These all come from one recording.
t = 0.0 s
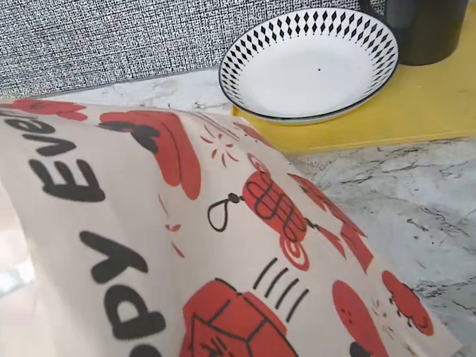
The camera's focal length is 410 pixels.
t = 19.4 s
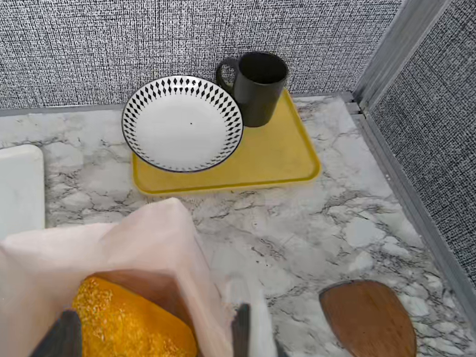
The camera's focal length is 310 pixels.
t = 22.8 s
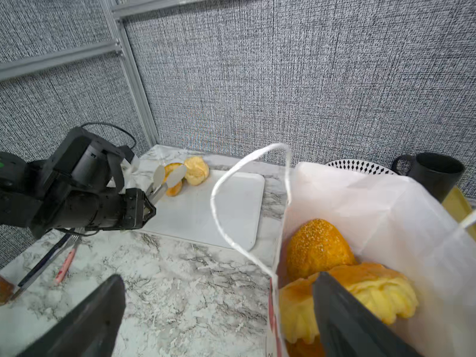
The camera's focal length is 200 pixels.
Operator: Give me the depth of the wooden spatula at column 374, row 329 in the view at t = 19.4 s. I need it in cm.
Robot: around 44.9 centimetres
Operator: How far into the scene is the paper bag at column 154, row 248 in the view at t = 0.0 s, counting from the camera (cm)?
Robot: around 10.9 centimetres
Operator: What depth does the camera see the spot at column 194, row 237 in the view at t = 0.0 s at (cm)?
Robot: around 14.3 centimetres
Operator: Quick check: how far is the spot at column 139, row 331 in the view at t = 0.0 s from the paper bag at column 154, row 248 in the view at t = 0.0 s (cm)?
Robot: around 2.5 centimetres
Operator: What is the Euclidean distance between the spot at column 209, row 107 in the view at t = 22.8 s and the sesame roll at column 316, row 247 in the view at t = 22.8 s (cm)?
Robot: around 61.4 centimetres
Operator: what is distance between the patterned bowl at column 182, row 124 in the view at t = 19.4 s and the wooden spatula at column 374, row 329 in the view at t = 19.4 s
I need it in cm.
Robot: around 39.0 centimetres
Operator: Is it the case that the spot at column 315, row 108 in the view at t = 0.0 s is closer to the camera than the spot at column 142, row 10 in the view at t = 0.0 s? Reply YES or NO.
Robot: YES
